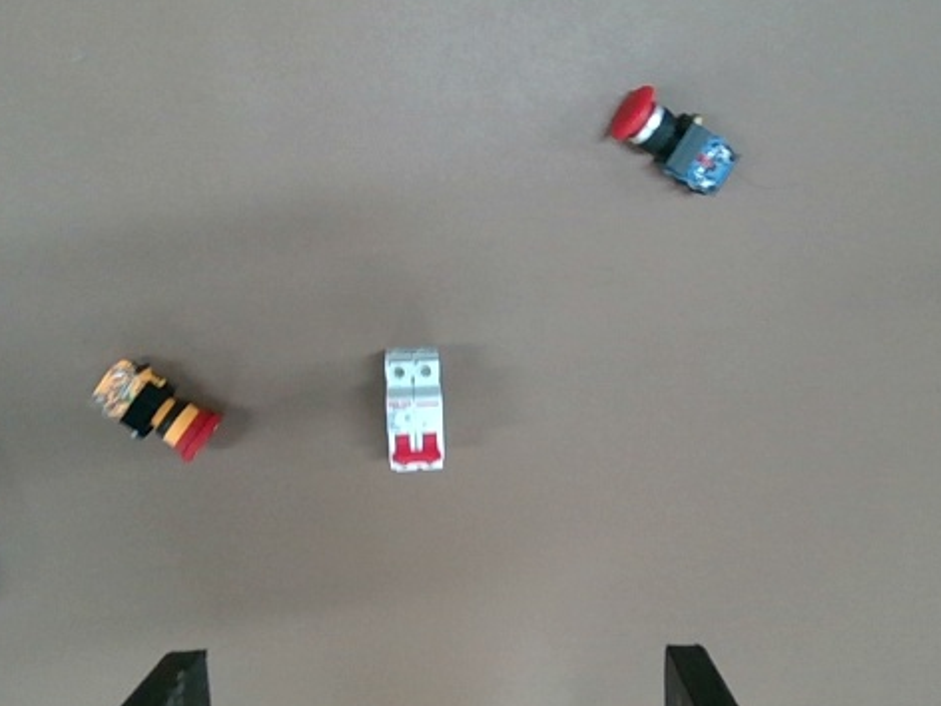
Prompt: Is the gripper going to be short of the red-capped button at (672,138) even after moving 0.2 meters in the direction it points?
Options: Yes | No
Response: Yes

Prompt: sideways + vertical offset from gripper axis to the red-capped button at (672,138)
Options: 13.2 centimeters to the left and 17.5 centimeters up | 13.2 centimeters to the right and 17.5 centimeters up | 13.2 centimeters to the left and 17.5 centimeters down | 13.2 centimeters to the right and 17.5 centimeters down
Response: 13.2 centimeters to the right and 17.5 centimeters up

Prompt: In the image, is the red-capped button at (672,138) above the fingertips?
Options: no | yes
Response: yes

